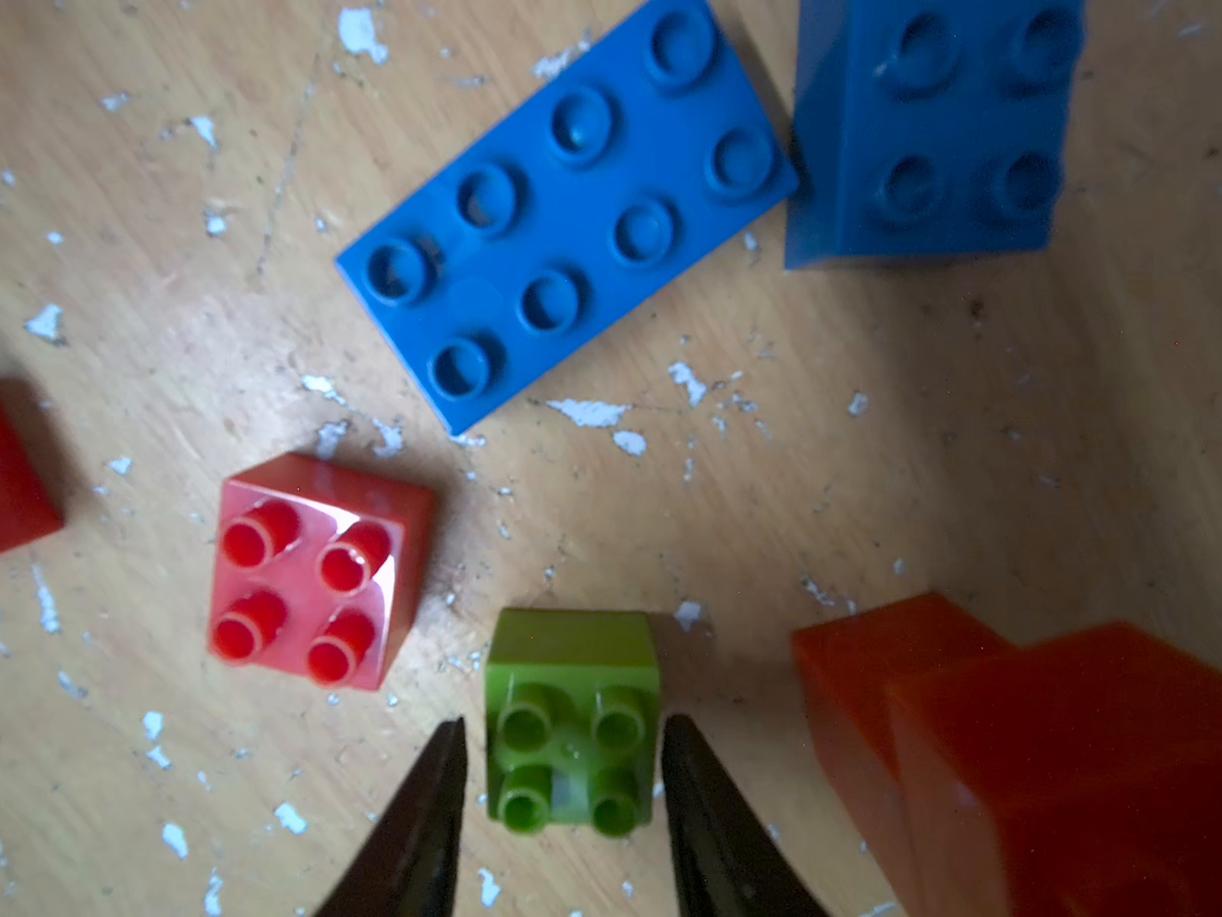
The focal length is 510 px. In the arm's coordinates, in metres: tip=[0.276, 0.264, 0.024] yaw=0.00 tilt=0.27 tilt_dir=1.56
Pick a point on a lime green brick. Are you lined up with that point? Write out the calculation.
Lime green brick: pixel (571, 756)
Spot straight below the gripper: (552, 748)
Gap right in the image ≈ 0.003 m
Gap up in the image ≈ 0.002 m
Image right, in the arm's axes = (cos(yaw), sin(yaw)) = (cos(0.00), sin(0.00)) = (1.000, 0.000)
Image up, in the arm's axes = (-sin(yaw), cos(yaw)) = (0.000, 1.000)
Move = gap right * image right + gap up * image up = 0.003 * (1.000, 0.000) + 0.002 * (0.000, 1.000) = (0.003, 0.002) m
Goal = tip + move = (0.276, 0.264) + (0.003, 0.002) = (0.279, 0.266) m
Length of the move = sqrt(0.003^2 + 0.002^2) = 0.004 m
Lined up (within 0.02 m)? 0.004 < 0.02, so yes
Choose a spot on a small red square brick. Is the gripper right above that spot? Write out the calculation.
Small red square brick: pixel (317, 572)
Spot straight below the gripper: (552, 748)
Gap right in the image ≈ -0.038 m
Gap up in the image ≈ 0.034 m
Image right, in the arm's axes = (cos(yaw), sin(yaw)) = (cos(0.00), sin(0.00)) = (1.000, 0.000)
Image up, in the arm's axes = (-sin(yaw), cos(yaw)) = (0.000, 1.000)
Move = gap right * image right + gap up * image up = -0.038 * (1.000, 0.000) + 0.034 * (0.000, 1.000) = (-0.038, 0.034) m
Goal = tip + move = (0.276, 0.264) + (-0.038, 0.034) = (0.238, 0.298) m
Length of the move = sqrt((-0.038)^2 + 0.034^2) = 0.051 m
Lined up (within 0.02 m)? 0.051 >= 0.02, so no
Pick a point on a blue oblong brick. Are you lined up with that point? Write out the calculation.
Blue oblong brick: pixel (564, 213)
Spot straight below the gripper: (552, 748)
Gap right in the image ≈ 0.001 m
Gap up in the image ≈ 0.086 m
Image right, in the arm's axes = (cos(yaw), sin(yaw)) = (cos(0.00), sin(0.00)) = (1.000, 0.000)
Image up, in the arm's axes = (-sin(yaw), cos(yaw)) = (0.000, 1.000)
Move = gap right * image right + gap up * image up = 0.001 * (1.000, 0.000) + 0.086 * (0.000, 1.000) = (0.001, 0.086) m
Goal = tip + move = (0.276, 0.264) + (0.001, 0.086) = (0.277, 0.350) m
Length of the move = sqrt(0.001^2 + 0.086^2) = 0.086 m
Lined up (within 0.02 m)? 0.086 >= 0.02, so no
